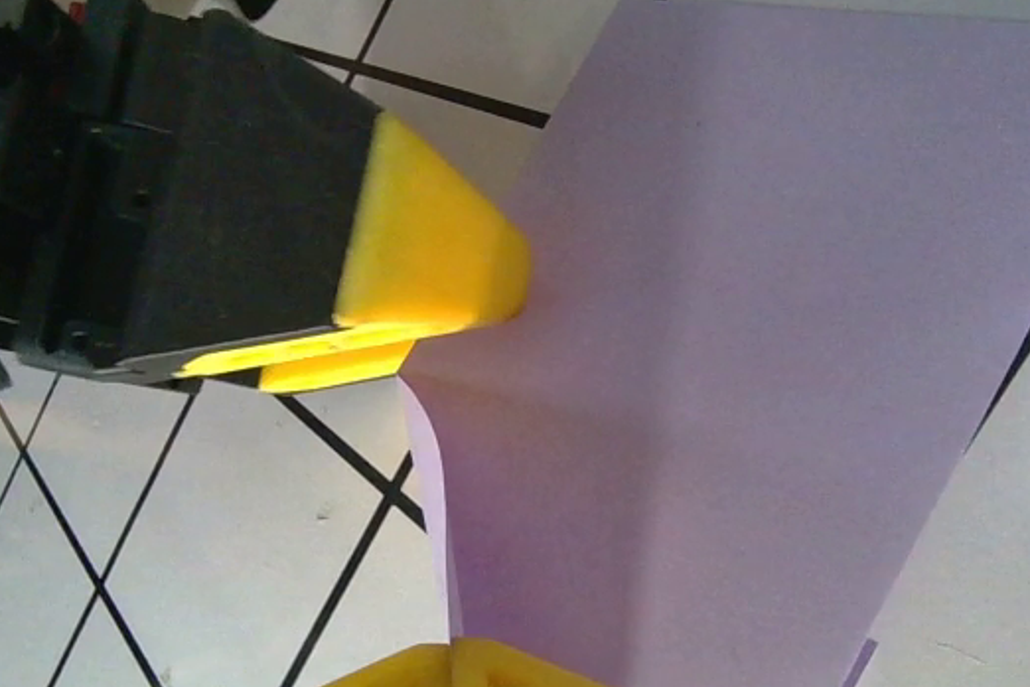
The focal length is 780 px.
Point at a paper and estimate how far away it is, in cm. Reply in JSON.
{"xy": [790, 216], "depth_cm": 14.9}
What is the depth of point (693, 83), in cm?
17.0
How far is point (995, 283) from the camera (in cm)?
12.6
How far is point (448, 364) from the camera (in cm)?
18.7
